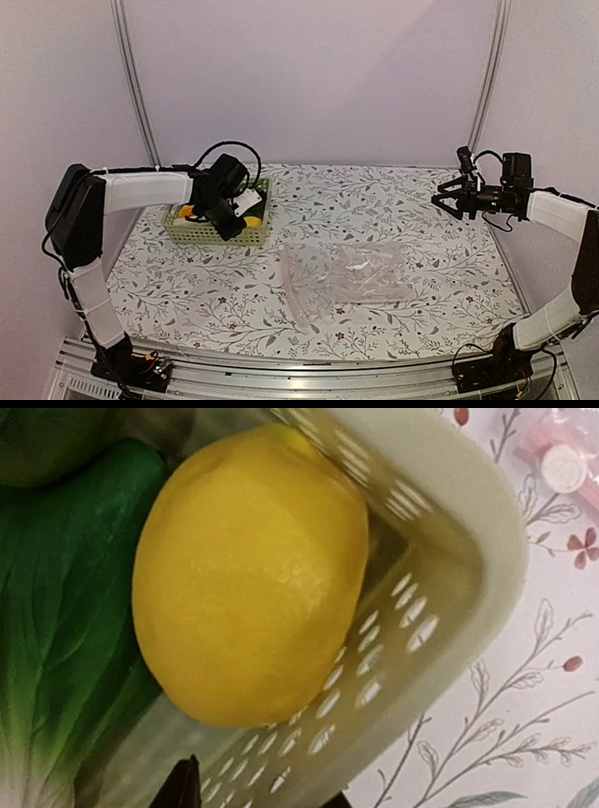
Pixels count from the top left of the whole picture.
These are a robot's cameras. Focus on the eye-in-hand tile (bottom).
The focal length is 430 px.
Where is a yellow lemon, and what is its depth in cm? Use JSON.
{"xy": [247, 572], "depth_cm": 9.2}
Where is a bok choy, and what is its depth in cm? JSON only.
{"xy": [39, 642], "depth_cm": 12.4}
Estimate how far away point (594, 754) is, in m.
0.121
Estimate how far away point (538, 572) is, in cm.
12.5
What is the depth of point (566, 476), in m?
0.107
